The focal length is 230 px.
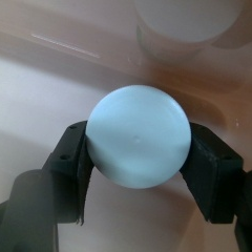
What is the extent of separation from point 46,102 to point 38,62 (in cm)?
2.5

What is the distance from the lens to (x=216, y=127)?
0.470 ft

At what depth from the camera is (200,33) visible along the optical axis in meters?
0.084

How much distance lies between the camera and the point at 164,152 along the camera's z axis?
81mm

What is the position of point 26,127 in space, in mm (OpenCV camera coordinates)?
(-65, 1, 145)

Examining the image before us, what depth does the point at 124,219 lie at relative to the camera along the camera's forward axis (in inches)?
6.03

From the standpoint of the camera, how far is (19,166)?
0.489 feet

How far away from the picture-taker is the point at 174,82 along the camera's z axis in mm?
140

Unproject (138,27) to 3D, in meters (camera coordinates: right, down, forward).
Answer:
(0.007, -0.058, 0.136)

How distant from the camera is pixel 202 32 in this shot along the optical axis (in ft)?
0.277

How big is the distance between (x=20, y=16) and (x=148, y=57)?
8.2 centimetres

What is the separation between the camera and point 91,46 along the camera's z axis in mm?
137

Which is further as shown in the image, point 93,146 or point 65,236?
point 65,236

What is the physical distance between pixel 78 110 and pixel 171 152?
0.262ft

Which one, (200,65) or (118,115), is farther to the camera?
(200,65)

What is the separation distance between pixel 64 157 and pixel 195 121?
95 mm
